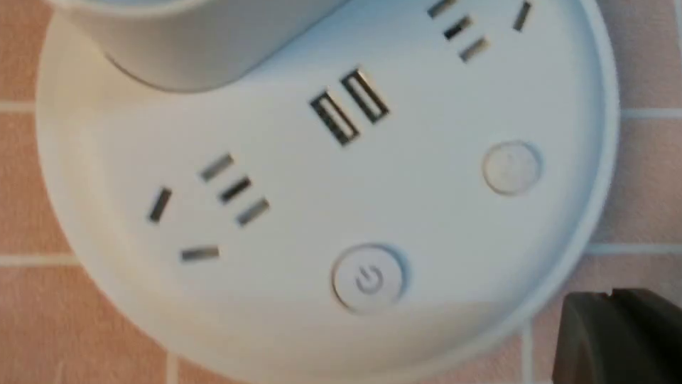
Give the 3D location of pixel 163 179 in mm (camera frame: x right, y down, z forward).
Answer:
(-34, -2, 127)

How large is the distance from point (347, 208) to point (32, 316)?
8.1 centimetres

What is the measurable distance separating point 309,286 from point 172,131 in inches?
1.60

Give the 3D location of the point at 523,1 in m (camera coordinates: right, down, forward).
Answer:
(0.038, -0.040, 0.134)

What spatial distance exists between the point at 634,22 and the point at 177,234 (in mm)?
129

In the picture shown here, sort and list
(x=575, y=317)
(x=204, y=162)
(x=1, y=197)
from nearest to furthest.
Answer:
1. (x=575, y=317)
2. (x=204, y=162)
3. (x=1, y=197)

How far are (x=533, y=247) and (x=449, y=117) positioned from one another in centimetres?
3.4

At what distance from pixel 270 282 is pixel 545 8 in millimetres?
81

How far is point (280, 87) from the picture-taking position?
128mm

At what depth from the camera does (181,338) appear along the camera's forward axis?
0.130 metres

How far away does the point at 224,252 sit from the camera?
0.421 ft

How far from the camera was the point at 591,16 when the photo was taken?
0.451 feet

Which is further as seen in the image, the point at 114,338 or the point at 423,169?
the point at 114,338

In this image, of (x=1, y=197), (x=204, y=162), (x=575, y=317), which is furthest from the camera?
(x=1, y=197)

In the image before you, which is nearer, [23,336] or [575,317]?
[575,317]

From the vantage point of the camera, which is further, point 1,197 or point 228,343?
point 1,197

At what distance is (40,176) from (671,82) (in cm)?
16.3

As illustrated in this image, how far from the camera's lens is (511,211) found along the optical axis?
0.441 ft

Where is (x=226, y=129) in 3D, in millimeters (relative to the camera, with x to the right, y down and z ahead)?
(-22, -12, 128)

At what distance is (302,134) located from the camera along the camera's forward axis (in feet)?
0.424

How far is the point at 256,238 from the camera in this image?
0.129m

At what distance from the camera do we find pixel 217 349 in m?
0.130

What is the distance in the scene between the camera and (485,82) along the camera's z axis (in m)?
0.133
